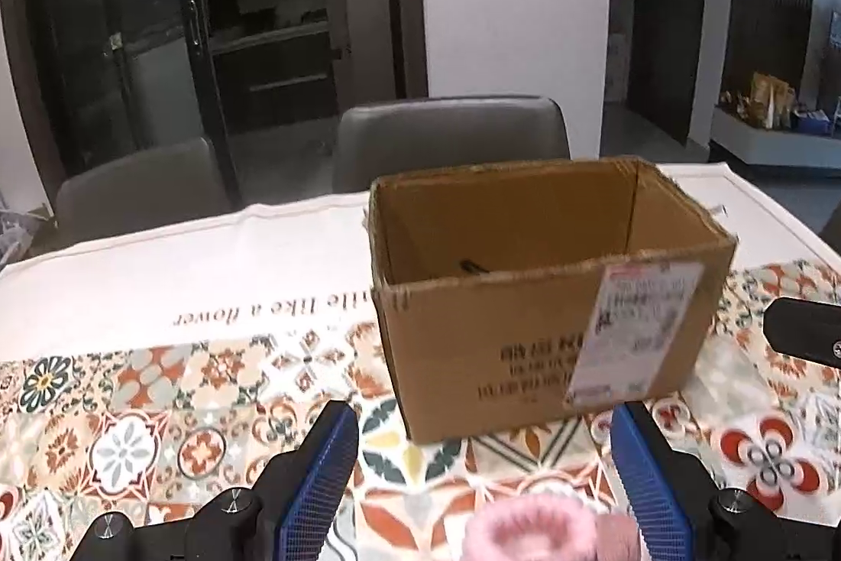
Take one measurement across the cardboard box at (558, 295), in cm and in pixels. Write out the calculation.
Actual size ≈ 20.6 cm
Edge pixels: (538, 161), (577, 416)
Size in the image = √((577 − 538)² + (416 − 161)²) = 258 px
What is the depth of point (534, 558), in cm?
24.3
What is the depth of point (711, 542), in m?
0.065
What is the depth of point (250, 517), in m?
0.067
